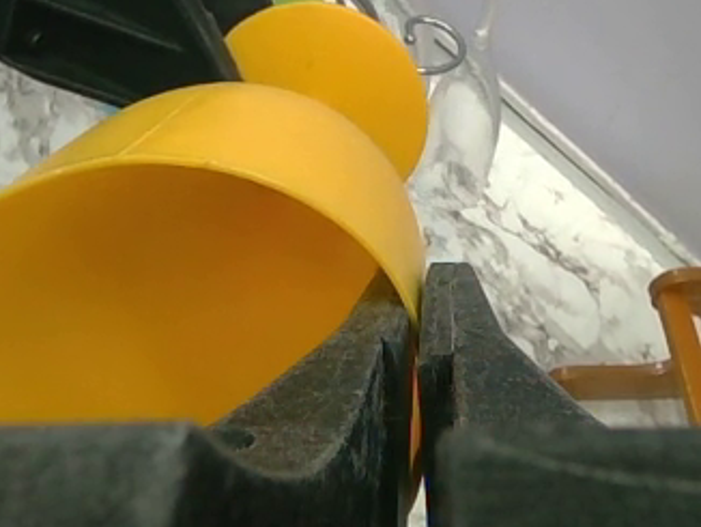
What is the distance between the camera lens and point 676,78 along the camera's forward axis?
692 mm

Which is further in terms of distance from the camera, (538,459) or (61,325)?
(61,325)

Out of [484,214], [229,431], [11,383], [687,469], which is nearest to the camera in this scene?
[687,469]

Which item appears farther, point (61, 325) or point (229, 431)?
point (61, 325)

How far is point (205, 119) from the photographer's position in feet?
0.463

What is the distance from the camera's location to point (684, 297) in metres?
0.539

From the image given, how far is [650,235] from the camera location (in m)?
0.776

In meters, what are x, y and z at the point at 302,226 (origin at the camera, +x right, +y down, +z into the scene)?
(-0.010, -0.008, 0.187)

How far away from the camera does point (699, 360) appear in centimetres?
51.3

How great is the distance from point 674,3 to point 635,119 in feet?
0.423

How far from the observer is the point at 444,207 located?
0.771m

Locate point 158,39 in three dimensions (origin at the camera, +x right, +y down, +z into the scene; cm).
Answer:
(-5.8, -6.8, 26.2)

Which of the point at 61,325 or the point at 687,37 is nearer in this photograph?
the point at 61,325

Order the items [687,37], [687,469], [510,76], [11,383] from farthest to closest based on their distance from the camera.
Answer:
[510,76], [687,37], [11,383], [687,469]

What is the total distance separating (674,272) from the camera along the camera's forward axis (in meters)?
0.534

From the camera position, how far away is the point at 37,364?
165mm

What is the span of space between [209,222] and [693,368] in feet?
1.349

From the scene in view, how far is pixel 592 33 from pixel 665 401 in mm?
332

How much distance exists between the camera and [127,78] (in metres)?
0.270

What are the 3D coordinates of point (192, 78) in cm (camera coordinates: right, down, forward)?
(-4.8, -5.7, 26.5)

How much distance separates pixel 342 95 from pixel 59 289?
0.129 m

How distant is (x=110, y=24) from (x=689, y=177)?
0.609m

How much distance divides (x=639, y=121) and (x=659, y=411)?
0.864ft
